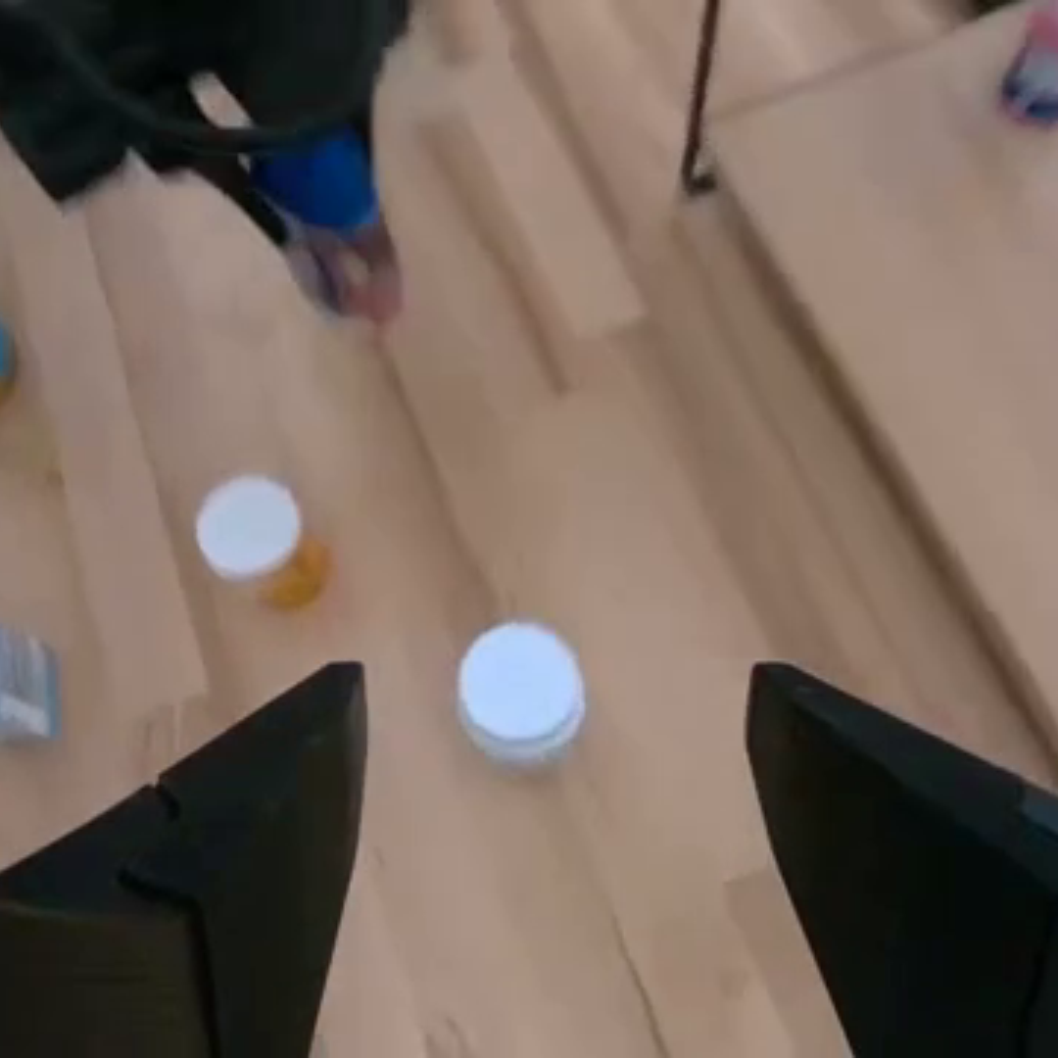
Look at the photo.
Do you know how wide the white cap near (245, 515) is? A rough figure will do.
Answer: 4 cm
